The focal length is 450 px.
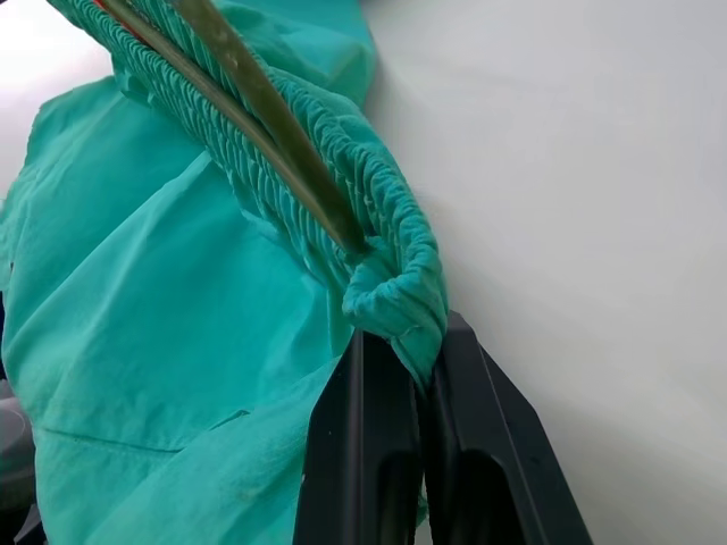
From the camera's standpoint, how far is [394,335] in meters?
0.068

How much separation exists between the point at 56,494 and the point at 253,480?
0.237 ft

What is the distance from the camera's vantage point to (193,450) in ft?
0.379

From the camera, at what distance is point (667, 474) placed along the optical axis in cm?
11.9

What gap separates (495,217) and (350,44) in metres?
0.103

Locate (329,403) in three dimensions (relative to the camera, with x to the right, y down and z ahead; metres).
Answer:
(-0.004, 0.018, 0.063)

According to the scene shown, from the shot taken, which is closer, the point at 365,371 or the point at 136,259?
the point at 365,371

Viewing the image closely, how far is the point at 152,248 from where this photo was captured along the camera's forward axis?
5.86 inches

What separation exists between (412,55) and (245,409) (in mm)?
207

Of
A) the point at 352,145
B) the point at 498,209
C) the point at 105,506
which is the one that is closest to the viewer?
the point at 352,145

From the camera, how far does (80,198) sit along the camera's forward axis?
0.574ft

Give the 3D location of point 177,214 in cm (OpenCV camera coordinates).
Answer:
(-6.2, -2.0, 15.2)

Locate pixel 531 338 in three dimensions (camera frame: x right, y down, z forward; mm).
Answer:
(56, 21, 146)

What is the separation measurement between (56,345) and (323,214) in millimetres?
118

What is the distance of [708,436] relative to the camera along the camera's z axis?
12.2cm

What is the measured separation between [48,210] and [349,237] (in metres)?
0.150

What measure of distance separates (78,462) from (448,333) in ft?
0.394

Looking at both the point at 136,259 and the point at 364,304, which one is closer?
the point at 364,304

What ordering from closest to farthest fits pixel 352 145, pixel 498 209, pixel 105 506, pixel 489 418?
pixel 489 418, pixel 352 145, pixel 105 506, pixel 498 209

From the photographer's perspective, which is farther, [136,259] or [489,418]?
[136,259]

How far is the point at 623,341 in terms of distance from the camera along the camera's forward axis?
0.140 metres

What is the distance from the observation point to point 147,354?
14.0 cm

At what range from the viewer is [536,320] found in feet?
0.488
